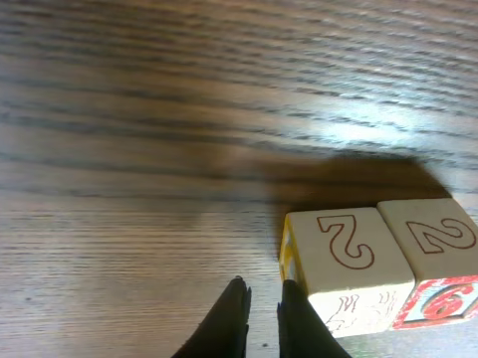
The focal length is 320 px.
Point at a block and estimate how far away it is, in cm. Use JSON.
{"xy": [462, 271], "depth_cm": 8.6}
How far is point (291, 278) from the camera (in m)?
0.099
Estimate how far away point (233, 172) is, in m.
0.092
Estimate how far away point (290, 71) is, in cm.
7.5
